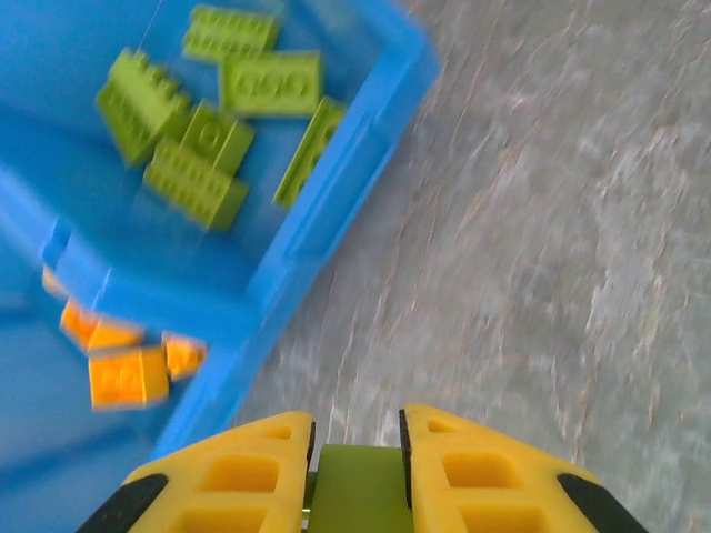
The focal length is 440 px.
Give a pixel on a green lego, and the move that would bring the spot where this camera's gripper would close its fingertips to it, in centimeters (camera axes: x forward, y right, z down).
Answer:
(358, 496), offset (-1.8, -0.1, 0.5)

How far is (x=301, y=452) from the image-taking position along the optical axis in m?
0.070

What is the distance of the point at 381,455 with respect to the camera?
0.277ft

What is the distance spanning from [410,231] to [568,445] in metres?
0.129

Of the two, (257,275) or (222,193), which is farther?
(222,193)

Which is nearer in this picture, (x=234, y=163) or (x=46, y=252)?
(x=46, y=252)

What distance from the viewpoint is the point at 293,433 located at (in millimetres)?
77

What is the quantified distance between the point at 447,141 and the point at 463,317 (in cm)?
9.3

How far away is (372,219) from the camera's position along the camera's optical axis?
0.244 meters

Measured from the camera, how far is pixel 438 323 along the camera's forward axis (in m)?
0.227

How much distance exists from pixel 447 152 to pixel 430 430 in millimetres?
178

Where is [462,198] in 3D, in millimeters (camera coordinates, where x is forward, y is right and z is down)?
(225, 53, -34)

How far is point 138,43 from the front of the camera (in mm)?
310

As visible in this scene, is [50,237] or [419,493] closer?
[419,493]

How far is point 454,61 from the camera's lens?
230 mm

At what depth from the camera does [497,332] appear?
0.708 feet

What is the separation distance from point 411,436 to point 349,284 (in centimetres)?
17.3

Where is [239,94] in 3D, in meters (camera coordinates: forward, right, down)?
(0.259, -0.072, -0.101)
